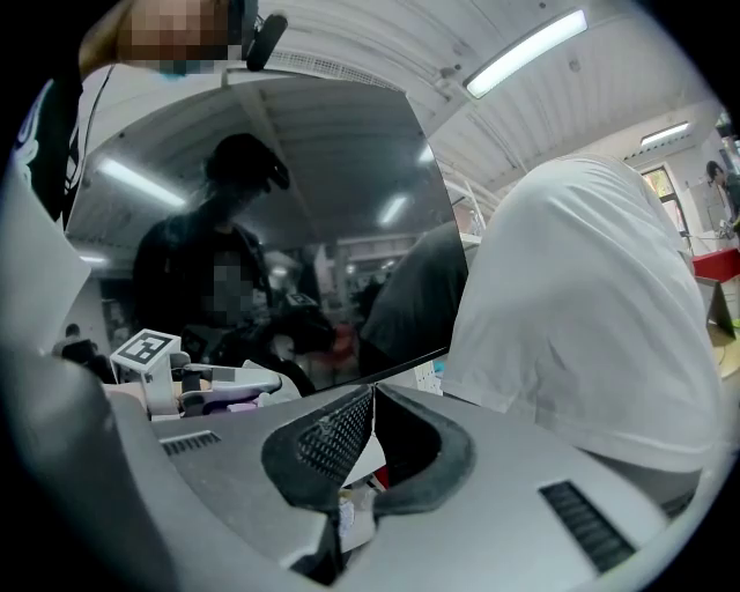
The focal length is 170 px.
Could you estimate how far the spot at column 392, row 302 is from the camera in inches? No need to be exact. Answer: 11 inches.
So is the spot at column 360, row 241 further from the camera than 6 inches, would you say? Return a boolean. Answer: true
Which sits further from the lens, the spot at column 222, row 383 or the spot at column 304, row 220? Answer: The spot at column 304, row 220.
How far is the spot at column 286, row 222 from me, looking through this camera in inches? No need to be exact. Answer: Around 9 inches.
The spot at column 237, row 211 closer than 6 inches to the lens? Return a boolean. Answer: false
distance from camera to the spot at column 300, row 154 in inches? No need to be exact. Answer: That's 9 inches.
